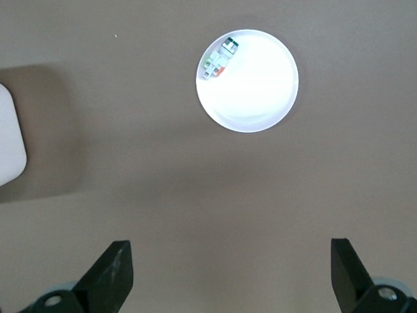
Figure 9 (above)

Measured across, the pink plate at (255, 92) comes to 18.7 cm.
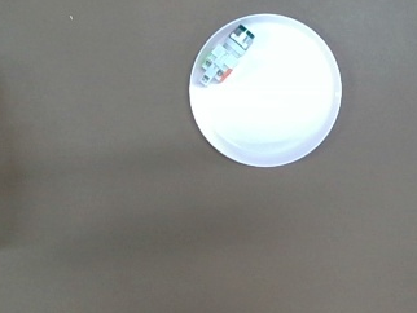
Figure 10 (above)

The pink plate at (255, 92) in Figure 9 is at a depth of 62.5 cm.
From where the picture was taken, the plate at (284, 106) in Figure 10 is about 62.3 cm away.
